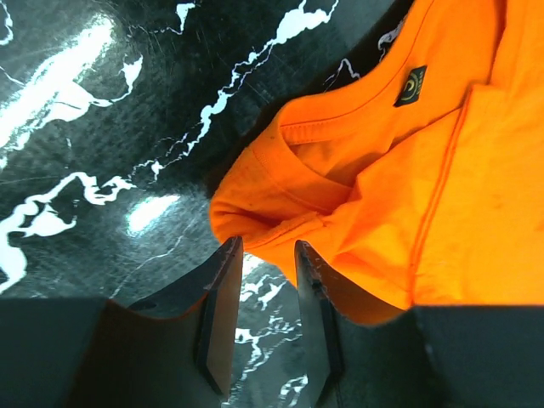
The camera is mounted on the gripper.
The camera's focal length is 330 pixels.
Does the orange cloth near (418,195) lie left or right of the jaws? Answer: To center on the orange cloth near (418,195), the arm must translate right.
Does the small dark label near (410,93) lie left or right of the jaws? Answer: To center on the small dark label near (410,93), the arm must translate right.
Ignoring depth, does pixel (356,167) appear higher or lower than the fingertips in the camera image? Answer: Pixel (356,167) is higher in the camera image.
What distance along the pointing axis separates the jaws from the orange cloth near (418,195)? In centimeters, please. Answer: Only counting the approach direction, the orange cloth near (418,195) is forward of the fingertip plane by 6cm.
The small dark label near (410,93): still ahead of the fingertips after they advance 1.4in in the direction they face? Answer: yep
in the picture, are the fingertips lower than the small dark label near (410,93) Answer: Yep.
